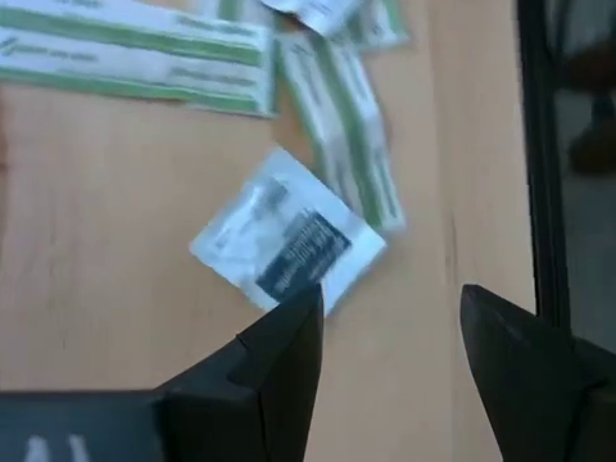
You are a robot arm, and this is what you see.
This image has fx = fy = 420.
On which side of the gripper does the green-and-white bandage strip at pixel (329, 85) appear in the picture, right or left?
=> left
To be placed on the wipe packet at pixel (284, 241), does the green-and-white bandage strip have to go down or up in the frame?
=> down
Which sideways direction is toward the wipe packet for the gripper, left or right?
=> left
